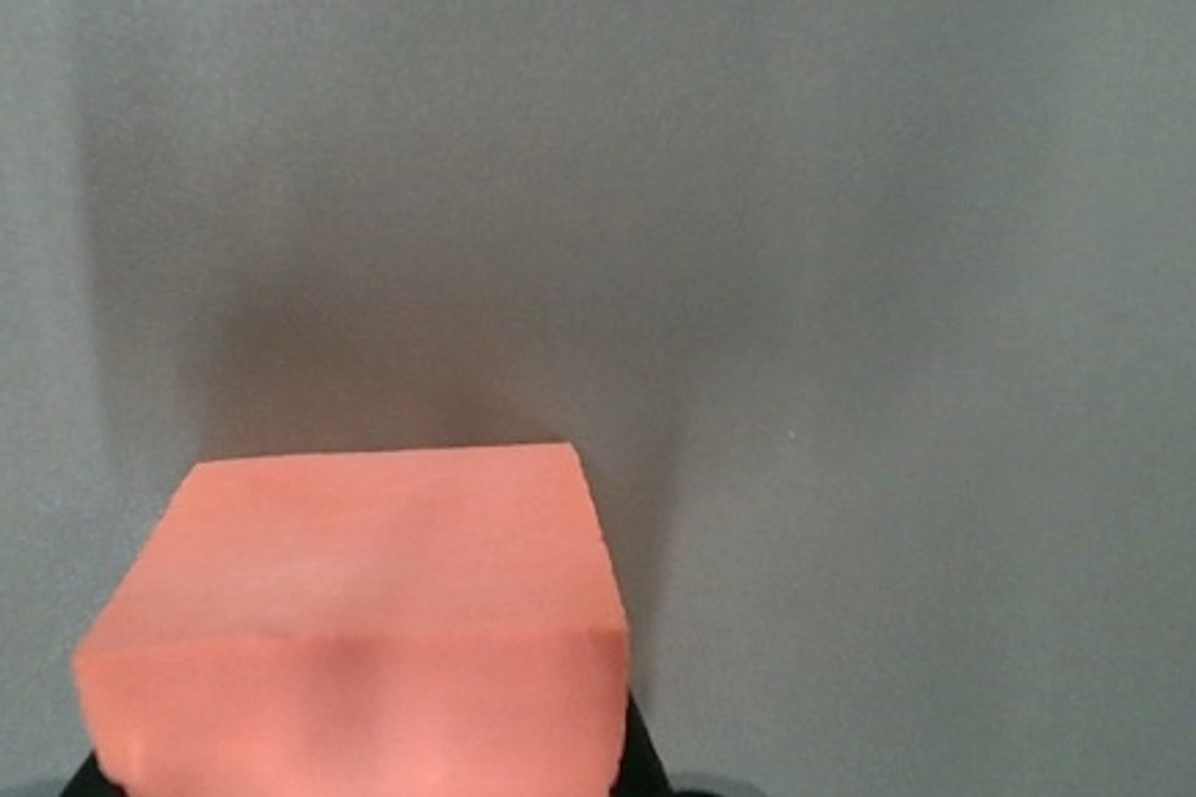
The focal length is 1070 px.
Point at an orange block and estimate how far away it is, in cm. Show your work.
Location: (354, 663)
Opposite edges: (84, 712), (624, 712)
Size in pixels = 624 − 84 = 540 px
True size ≈ 5.8 cm
Distance = focal length × true size / size in pixels = 1070 × 5.8 / 540 = 11.5 cm
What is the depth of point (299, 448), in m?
0.172
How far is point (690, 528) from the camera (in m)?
0.178
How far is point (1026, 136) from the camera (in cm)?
16.4
